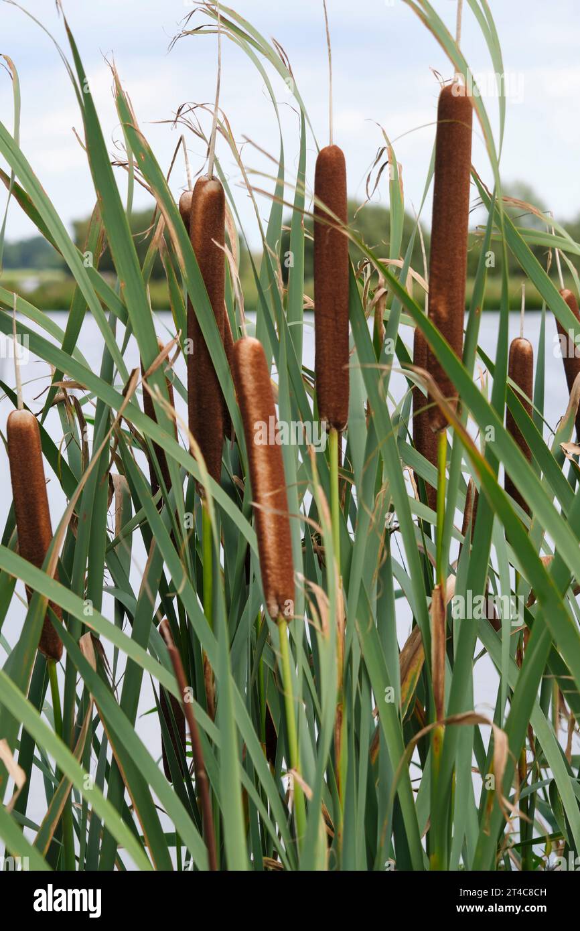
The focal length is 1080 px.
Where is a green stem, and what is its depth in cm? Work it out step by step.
Position in the image: (291, 726)
Opposite edges: (280, 618), (299, 845)
Size in pixels = √((299 − 280)² + (845 − 618)²) = 228 px
Physical size ≈ 14.0 cm
Depth = focal length × physical size ÷ size in pixels = 1080 × 14.0 ÷ 228 = 66.3 cm
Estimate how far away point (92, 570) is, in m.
0.855
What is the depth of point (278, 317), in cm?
80.0
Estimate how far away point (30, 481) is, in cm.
79.9
